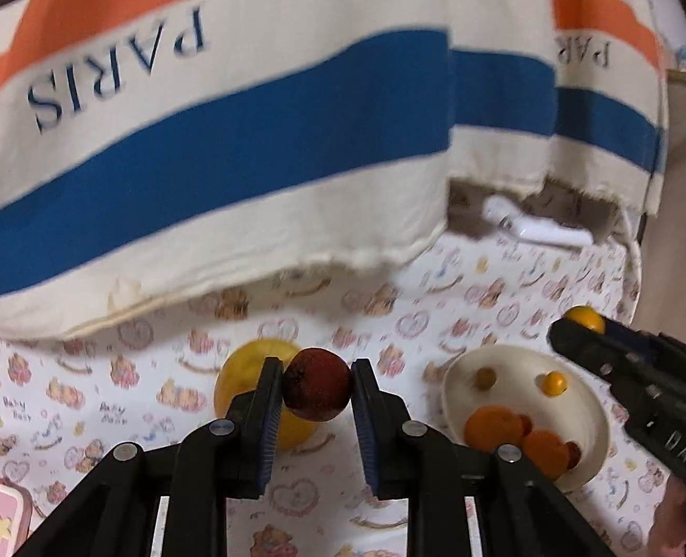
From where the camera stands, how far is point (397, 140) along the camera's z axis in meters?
0.135

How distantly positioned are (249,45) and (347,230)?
119 mm

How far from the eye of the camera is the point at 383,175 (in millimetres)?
141

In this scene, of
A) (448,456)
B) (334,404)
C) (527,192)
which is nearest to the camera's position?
(448,456)

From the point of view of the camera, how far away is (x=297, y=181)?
0.548ft

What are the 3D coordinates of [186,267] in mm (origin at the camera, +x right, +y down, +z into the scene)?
(-91, -7, 172)

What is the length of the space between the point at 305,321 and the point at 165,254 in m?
0.144

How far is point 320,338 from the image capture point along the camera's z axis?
0.960 feet

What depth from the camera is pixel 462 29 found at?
0.173 metres

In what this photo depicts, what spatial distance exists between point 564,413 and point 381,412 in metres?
0.307

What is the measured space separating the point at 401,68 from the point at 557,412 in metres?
0.343

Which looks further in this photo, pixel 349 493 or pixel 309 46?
pixel 349 493

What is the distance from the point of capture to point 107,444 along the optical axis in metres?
0.190

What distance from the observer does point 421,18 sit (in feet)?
0.371

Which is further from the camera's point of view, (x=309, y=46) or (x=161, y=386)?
(x=161, y=386)

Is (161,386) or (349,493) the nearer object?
(349,493)

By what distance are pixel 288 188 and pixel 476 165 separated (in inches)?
5.92

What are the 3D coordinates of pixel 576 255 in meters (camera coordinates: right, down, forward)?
(0.312, -0.031, 0.343)

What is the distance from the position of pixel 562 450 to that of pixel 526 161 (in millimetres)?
225

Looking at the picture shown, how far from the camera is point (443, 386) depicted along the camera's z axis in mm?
270

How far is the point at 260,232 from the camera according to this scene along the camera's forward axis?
0.177m

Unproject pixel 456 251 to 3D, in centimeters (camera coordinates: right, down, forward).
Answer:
(10.7, -2.5, 28.7)

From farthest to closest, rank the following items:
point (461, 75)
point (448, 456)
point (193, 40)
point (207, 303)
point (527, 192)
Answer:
point (207, 303)
point (527, 192)
point (461, 75)
point (193, 40)
point (448, 456)
